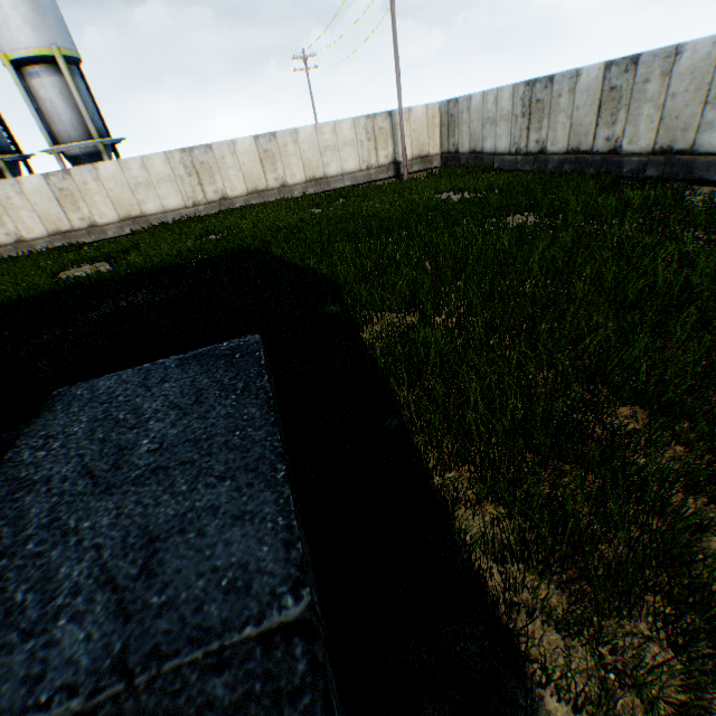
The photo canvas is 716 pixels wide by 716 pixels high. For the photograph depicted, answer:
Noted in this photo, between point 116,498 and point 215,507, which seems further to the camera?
point 116,498

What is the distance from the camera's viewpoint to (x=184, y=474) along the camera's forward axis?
3.44 metres

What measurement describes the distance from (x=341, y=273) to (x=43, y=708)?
8112 millimetres

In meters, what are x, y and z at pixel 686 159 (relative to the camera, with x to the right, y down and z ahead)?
(10.41, -6.30, 11.35)

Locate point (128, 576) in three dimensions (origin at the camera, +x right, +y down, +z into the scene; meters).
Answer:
(-1.71, 1.63, 2.66)

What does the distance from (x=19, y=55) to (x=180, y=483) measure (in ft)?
99.7

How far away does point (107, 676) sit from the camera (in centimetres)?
215

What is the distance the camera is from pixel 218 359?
5.26m

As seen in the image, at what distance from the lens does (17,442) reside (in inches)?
170

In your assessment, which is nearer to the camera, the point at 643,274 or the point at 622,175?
the point at 643,274

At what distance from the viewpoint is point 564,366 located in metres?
4.36

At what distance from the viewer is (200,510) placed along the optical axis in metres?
3.06

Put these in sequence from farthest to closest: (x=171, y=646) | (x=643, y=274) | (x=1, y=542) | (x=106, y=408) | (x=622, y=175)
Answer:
(x=622, y=175) → (x=643, y=274) → (x=106, y=408) → (x=1, y=542) → (x=171, y=646)

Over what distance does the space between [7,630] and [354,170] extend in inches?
985

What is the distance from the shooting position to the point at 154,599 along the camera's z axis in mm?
2494

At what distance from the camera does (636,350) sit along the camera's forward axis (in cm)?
425

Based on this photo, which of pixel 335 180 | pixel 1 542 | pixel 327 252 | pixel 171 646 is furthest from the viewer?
pixel 335 180

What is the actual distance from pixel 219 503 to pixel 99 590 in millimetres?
950

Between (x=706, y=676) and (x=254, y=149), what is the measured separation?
24840 millimetres

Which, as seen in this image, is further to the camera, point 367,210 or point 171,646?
point 367,210

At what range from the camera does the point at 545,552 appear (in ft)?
9.32

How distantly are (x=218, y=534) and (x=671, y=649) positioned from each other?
3.20 metres

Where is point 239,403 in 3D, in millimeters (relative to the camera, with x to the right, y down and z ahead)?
(-1408, 540, 4270)
